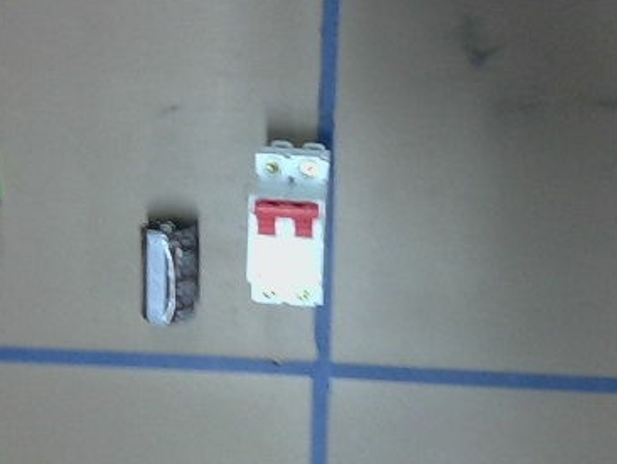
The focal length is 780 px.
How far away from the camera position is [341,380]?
0.467 m

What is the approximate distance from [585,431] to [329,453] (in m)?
0.154

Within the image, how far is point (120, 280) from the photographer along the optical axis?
0.459 meters

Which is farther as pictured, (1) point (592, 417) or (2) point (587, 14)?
(1) point (592, 417)

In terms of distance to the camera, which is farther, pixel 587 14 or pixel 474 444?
pixel 474 444

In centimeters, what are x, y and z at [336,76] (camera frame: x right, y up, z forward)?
(1.5, 8.5, 42.4)

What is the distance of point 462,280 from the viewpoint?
0.449m

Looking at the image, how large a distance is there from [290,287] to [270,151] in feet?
0.241

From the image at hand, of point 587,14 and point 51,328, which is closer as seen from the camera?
point 587,14

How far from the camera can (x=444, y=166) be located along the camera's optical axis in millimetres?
433

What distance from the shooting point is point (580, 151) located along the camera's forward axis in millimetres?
427

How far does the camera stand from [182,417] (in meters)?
0.478

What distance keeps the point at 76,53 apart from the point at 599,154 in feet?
0.960

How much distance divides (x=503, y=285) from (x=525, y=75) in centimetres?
11.9

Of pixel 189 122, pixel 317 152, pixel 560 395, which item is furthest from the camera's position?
pixel 560 395

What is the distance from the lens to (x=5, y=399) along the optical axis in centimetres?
48.0

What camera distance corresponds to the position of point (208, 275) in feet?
1.496

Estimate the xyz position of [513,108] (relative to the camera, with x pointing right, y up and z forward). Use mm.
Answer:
(112, 67, 423)

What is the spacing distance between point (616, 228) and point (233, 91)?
227 mm

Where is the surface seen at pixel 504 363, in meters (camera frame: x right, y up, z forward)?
(0.115, -0.077, 0.460)

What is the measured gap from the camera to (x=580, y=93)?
1.377ft

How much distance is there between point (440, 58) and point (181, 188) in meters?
0.161

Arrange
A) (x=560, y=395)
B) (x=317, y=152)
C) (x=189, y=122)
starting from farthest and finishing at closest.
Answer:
(x=560, y=395)
(x=189, y=122)
(x=317, y=152)
